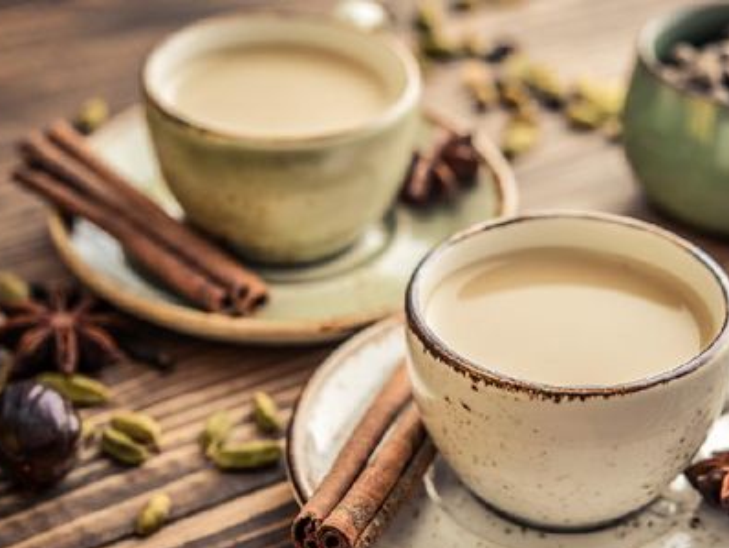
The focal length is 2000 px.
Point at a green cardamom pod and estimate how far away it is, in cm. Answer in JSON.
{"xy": [77, 389], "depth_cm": 58.1}
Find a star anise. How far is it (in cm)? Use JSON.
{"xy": [57, 332], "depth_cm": 58.8}
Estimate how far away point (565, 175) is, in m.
0.699
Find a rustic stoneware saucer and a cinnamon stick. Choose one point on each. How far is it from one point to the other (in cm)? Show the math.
Rustic stoneware saucer: at (297, 286), depth ≈ 62.2 cm
Cinnamon stick: at (165, 224), depth ≈ 62.5 cm
Difference in the image plane ≈ 4.6 cm
Depth difference = 62.5 - 62.2 = 0.3 cm
Straight-line distance = √(difference in the image plane² + depth difference²) = √(4.6² + 0.3²) = 4.6 cm
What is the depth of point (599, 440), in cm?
48.9
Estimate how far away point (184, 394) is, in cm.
58.6
